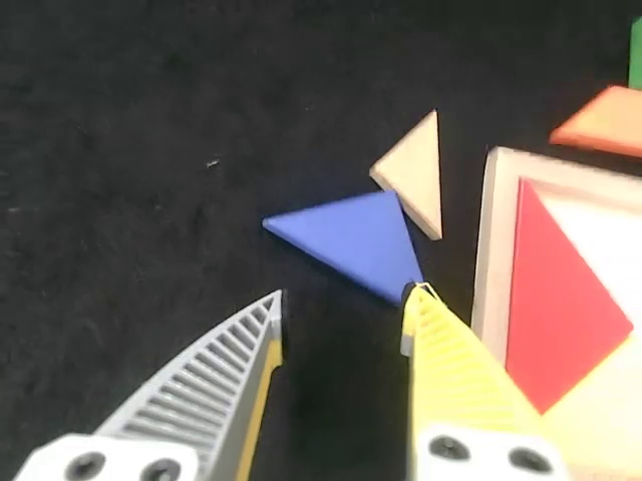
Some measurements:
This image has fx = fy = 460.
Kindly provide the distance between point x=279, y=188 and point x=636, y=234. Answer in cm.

About 14.4 cm, straight-line.

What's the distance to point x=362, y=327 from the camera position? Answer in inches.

I'd say 6.2 in.

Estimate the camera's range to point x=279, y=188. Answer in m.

About 0.162 m from the camera.

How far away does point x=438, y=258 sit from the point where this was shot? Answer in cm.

16.7 cm, roughly.

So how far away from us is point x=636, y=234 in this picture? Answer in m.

Depth: 0.182 m.

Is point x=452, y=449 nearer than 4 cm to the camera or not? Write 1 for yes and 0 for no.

0

